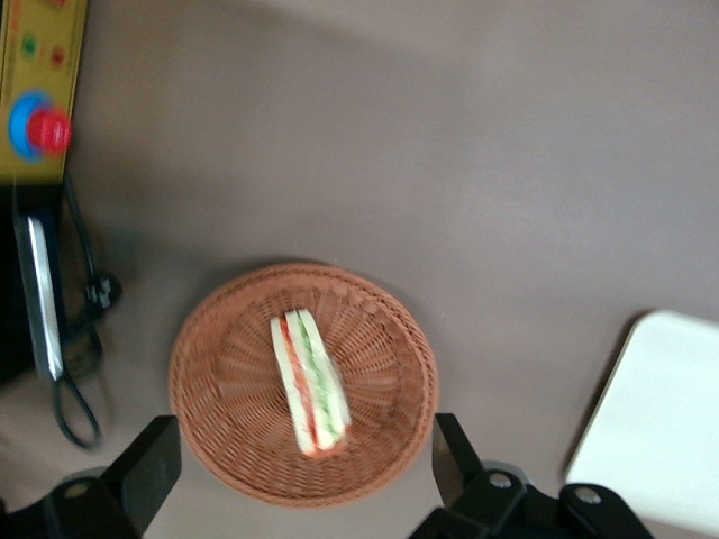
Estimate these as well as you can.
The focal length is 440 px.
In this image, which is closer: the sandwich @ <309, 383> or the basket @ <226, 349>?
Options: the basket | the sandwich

the sandwich

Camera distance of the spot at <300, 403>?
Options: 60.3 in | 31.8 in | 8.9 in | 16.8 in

16.8 in

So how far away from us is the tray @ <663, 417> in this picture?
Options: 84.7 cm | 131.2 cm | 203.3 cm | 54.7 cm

54.7 cm

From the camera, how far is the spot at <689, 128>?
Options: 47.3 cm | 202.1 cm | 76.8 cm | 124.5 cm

47.3 cm

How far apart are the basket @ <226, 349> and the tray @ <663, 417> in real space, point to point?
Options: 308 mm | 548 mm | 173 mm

548 mm

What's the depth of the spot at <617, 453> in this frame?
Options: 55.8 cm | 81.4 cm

55.8 cm

